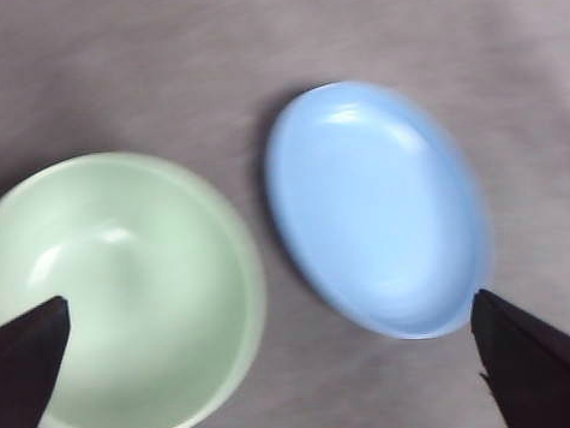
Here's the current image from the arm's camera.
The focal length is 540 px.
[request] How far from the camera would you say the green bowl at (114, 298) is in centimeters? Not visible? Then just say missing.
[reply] ~30.9 centimeters
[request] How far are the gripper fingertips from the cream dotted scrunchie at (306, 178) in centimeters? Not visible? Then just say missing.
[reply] missing
